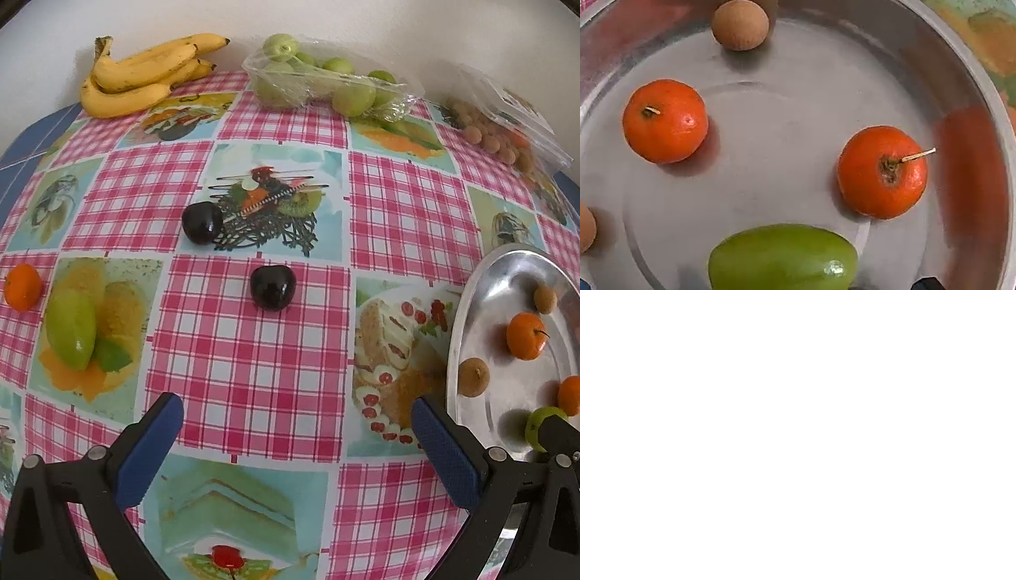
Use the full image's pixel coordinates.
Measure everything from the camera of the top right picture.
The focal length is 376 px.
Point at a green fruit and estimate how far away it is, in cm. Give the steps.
Pixel: (782, 270)
Edge pixels: (707, 272), (856, 272)
Apparent size = 856 - 707 = 149 px
Physical size ~ 5.6 cm
Distance = focal length * physical size / apparent size = 376 * 5.6 / 149 = 14.1 cm
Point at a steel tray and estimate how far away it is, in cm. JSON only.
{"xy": [963, 95], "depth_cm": 14.0}
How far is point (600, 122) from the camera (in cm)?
18.2
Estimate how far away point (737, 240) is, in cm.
13.9
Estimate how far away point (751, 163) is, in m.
0.17
